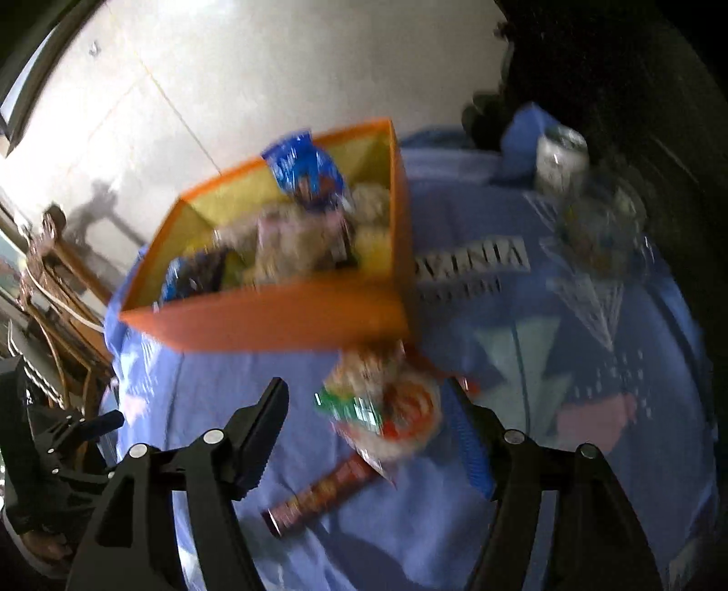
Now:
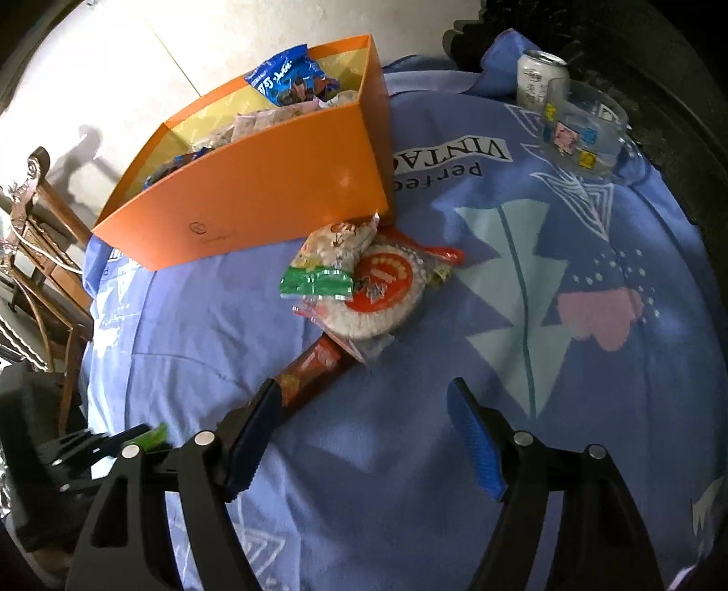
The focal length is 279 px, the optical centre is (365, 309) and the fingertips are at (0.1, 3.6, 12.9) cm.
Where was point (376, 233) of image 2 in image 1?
[401, 366]
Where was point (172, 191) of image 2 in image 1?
[202, 313]
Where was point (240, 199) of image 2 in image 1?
[272, 326]
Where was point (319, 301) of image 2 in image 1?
[351, 424]
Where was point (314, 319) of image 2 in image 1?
[346, 438]
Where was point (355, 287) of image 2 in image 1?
[384, 419]
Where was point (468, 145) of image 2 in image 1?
[488, 252]
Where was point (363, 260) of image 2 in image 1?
[390, 391]
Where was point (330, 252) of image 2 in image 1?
[360, 384]
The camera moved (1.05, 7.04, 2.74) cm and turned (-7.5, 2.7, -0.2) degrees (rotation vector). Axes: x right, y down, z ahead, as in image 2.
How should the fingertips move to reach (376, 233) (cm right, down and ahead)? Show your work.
Same point in image 1: (401, 366)
Lens distortion: small
With the camera's turn undone = (401, 366) rotated by (7.5, -2.7, 0.2) degrees = (387, 329)
Disparity in y = 329 - 233 = 96 px
Pixels from centre = 329 - 309 = 20 px
Depth = (focal length · move down - pixels from centre · move ahead) / disparity = (279 · 7.04 - 20 · 2.74) / 96 = (1964.16 - 54.8) / 96 = 1909.36 / 96 = 19.9 cm
Right of the camera ≈ 0.8 cm
Down from the camera ≈ -5.6 cm
From the fingertips = (right, down, depth) - fingertips = (0.8, -5.6, 19.9) - (0.1, 3.6, 12.9) = (0.7, -9.2, 7.0) cm
Between the fingers? no
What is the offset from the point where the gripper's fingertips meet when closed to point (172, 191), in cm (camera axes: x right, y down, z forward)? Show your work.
Same point in image 1: (202, 313)
Lens distortion: too large to triangulate
Depth by eye ≈ 16.8 cm
Right of the camera ≈ -15.4 cm
Down from the camera ≈ -9.4 cm
From the fingertips = (right, down, depth) - fingertips = (-15.4, -9.4, 16.8) - (0.1, 3.6, 12.9) = (-15.5, -13.0, 3.9) cm
Between the fingers? no
